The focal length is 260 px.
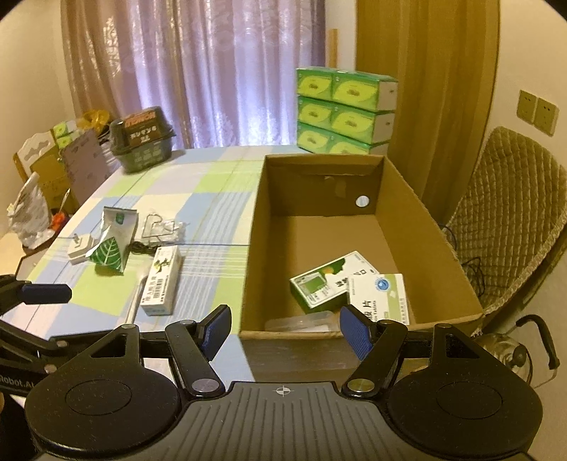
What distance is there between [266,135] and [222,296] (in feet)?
4.73

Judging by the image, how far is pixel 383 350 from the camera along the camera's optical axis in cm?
7.4

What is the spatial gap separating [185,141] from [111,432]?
1.77m

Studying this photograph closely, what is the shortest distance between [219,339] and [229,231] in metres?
0.39

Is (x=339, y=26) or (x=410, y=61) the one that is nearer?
(x=410, y=61)

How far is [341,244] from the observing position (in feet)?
1.48

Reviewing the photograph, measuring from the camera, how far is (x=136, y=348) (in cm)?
6.8

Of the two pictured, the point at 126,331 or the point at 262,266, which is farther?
the point at 262,266

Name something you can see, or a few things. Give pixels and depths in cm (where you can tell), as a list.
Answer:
- green-and-white carton [326, 280]: 35.0 cm
- white carton [383, 294]: 30.0 cm
- quilted chair [514, 220]
- cardboard box [358, 248]
- dark basket [142, 145]: 66.1 cm

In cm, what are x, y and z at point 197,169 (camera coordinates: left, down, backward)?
(23.6, -21.3, -69.4)

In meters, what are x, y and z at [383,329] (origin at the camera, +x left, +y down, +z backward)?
(-0.039, 0.032, -0.094)

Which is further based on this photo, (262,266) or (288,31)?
(288,31)

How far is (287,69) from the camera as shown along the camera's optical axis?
1285mm

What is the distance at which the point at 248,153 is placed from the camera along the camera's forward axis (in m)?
0.76

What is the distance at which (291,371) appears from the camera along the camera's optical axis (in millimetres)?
226

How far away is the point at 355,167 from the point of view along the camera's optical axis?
1.430 feet

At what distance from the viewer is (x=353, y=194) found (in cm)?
47.7

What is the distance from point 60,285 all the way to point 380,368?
0.27 m
